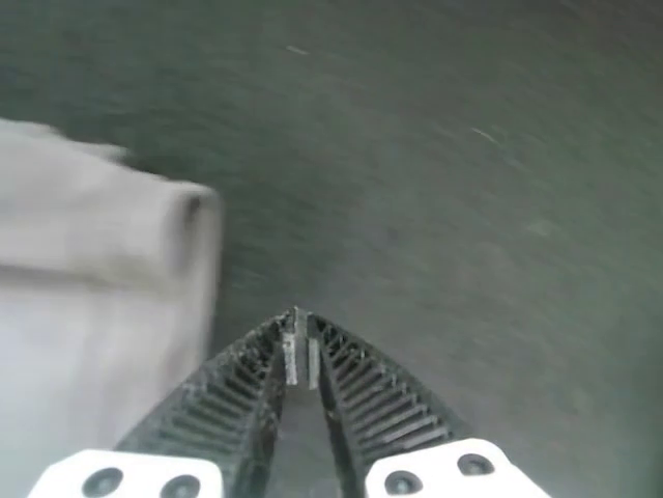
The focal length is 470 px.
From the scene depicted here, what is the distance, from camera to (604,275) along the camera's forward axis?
15.1 centimetres

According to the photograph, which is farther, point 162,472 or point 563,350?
point 563,350

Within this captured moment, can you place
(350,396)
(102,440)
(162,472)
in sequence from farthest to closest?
(102,440), (350,396), (162,472)

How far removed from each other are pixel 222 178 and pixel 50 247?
0.170 ft

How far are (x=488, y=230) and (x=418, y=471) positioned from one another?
0.090 metres

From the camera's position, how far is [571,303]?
0.492 ft

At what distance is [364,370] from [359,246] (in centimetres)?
4.9

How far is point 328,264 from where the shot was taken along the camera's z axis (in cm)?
14.5

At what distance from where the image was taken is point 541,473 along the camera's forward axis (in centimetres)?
14.8

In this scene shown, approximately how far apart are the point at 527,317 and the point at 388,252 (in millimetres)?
49

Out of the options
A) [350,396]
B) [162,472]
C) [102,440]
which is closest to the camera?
[162,472]

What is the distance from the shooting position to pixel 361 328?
0.474 feet

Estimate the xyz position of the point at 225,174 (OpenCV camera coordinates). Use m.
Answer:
(-0.037, -0.023, 0.142)

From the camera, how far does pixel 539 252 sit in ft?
0.489

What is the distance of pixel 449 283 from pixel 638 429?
79mm

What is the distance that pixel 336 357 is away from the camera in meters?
0.111

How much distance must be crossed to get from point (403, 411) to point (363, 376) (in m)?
0.014

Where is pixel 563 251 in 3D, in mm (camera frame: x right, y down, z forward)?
(69, 1, 150)

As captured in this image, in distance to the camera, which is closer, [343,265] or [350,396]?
[350,396]

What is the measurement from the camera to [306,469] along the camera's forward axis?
14.3cm

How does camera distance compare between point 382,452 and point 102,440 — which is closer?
point 382,452

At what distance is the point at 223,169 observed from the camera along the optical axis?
0.142 metres

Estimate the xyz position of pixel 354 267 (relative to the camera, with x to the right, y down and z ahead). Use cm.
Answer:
(0.3, 0.6, 14.5)
